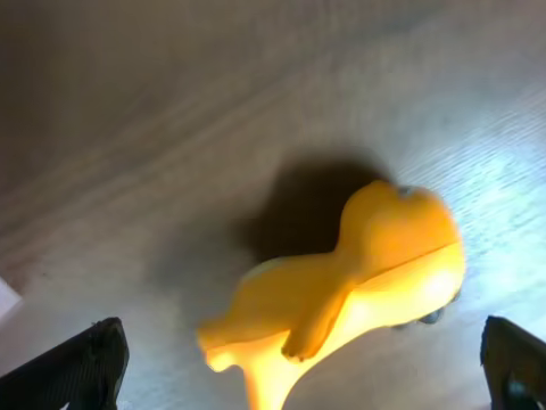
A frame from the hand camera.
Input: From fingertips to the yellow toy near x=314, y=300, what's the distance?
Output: 75mm.
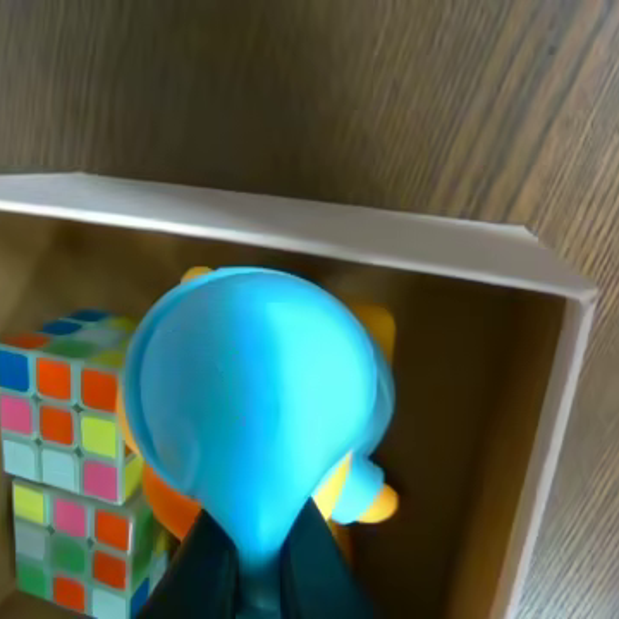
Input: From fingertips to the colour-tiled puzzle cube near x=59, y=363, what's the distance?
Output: 131mm.
